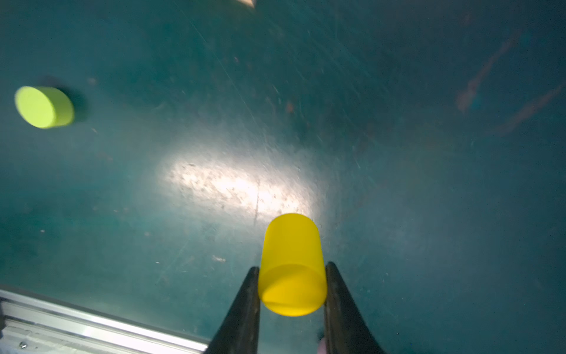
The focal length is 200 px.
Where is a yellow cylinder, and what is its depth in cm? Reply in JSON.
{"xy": [291, 286], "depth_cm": 7.9}
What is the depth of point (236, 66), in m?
0.155
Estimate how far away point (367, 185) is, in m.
0.177
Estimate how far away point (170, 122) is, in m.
0.170
